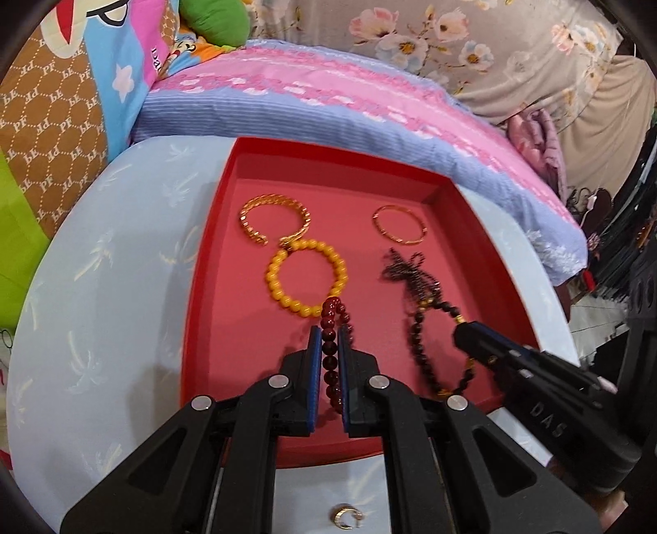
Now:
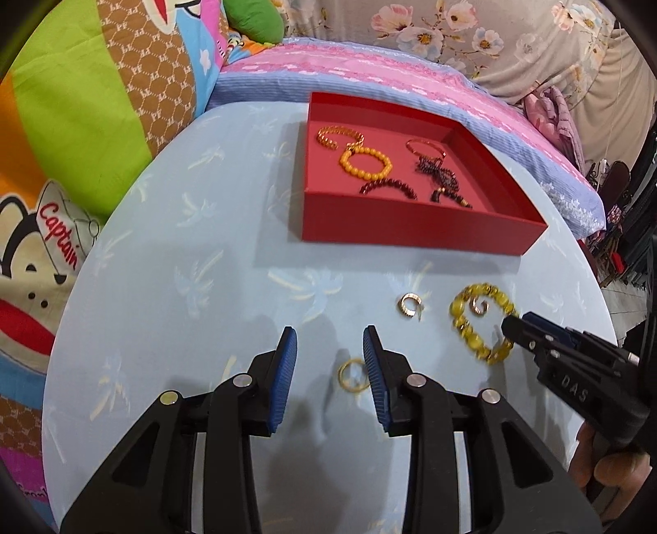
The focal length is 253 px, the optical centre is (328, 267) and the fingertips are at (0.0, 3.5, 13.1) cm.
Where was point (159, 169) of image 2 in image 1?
[48, 271]
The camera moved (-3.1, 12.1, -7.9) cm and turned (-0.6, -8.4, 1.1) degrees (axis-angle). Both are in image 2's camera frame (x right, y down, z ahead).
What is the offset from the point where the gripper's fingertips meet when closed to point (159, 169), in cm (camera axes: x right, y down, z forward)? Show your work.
In image 1: (48, 271)
Lens distortion: too large to triangulate
Depth: about 23.0 cm
Right of the camera: about -19.7 cm
Down from the camera: about -11.3 cm
From the fingertips = (right, down, depth) - fingertips = (-19.7, -11.3, 23.0) - (0.0, 3.5, 13.1) = (-19.7, -14.8, 9.9) cm
Would the fingertips close on that exact spot? no
